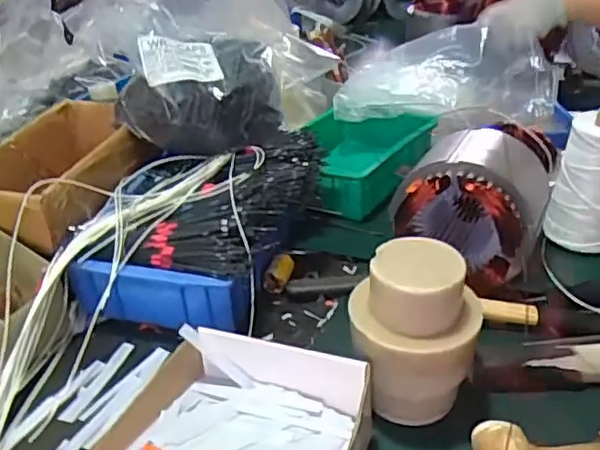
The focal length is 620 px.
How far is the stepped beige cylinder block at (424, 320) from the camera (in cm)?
54.9
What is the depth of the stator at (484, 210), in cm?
71.6
